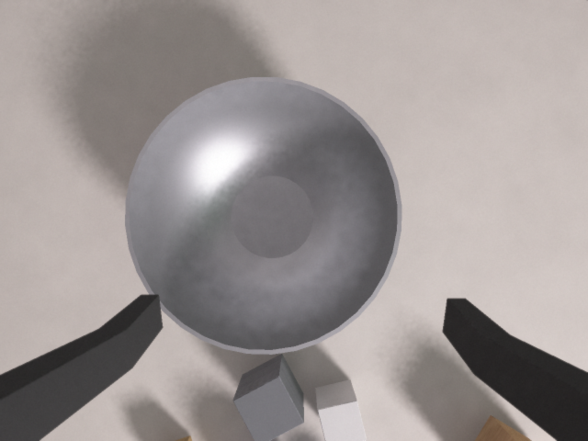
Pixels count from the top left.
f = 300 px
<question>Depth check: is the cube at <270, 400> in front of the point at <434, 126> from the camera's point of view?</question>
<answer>yes</answer>
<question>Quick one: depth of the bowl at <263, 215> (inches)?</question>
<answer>10.9</answer>
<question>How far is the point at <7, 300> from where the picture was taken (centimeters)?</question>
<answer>28.5</answer>
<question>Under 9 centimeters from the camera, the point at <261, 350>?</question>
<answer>no</answer>
